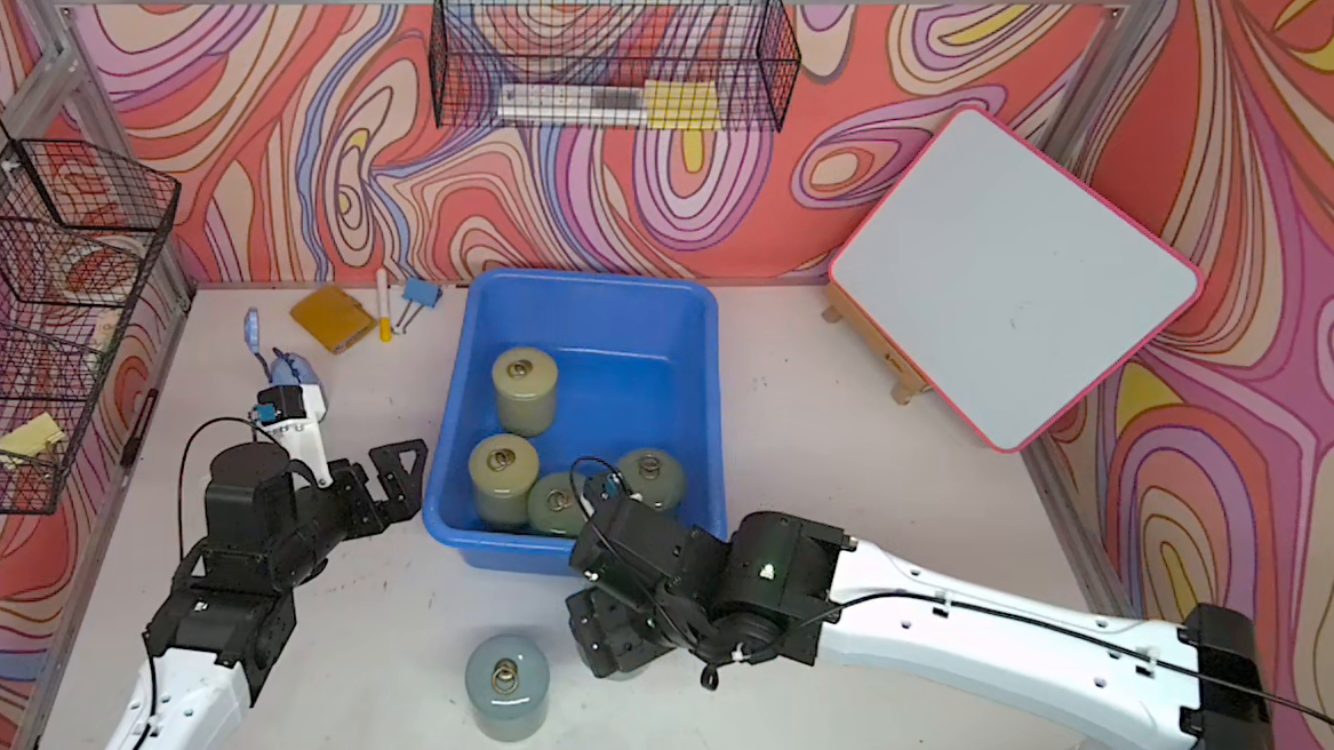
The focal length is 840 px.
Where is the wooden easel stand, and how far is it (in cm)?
(843, 304), 113.2 cm
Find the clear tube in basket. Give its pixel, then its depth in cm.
(576, 105), 83.6 cm
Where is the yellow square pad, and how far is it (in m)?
(332, 316), 1.180 m
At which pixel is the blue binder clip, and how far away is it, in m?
(417, 294), 1.209 m
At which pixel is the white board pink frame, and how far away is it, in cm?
(1013, 303), 97.8 cm
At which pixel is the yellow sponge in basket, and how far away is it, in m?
(42, 432), 0.727 m
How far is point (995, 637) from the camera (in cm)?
45.1
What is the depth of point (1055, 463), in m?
1.088
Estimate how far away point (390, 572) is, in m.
0.948
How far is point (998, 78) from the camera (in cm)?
101.6
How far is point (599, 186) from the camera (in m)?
1.146
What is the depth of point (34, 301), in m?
0.837
